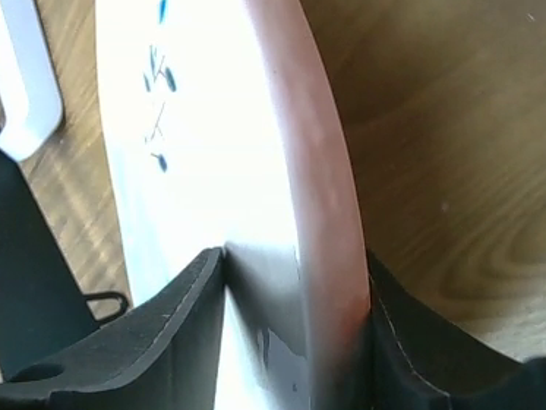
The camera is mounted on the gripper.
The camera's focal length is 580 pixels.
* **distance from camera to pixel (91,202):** 31.8 cm
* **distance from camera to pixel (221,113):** 13.8 cm
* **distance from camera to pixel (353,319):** 10.3 cm
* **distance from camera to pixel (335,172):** 10.1 cm
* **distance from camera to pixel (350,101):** 18.8 cm
